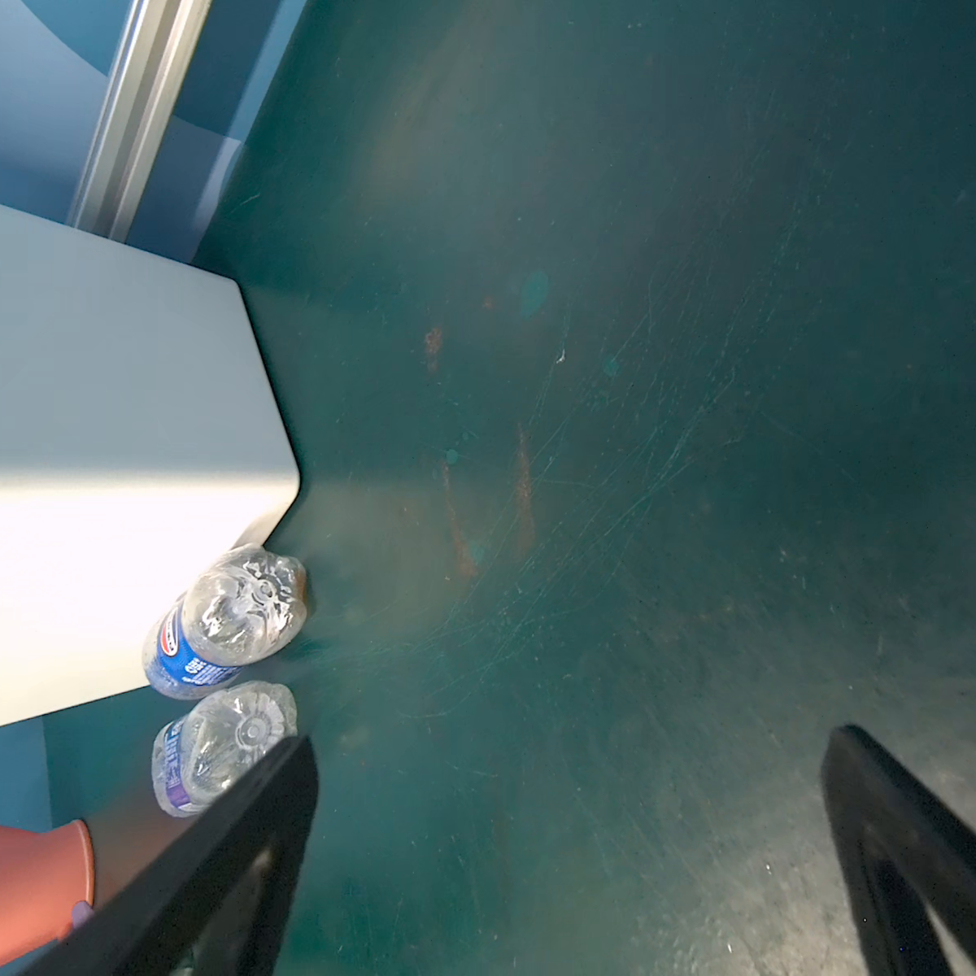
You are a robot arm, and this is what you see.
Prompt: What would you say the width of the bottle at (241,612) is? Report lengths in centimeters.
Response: 5.3 cm wide.

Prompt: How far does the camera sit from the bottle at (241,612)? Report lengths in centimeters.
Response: I'd say 30.4 cm.

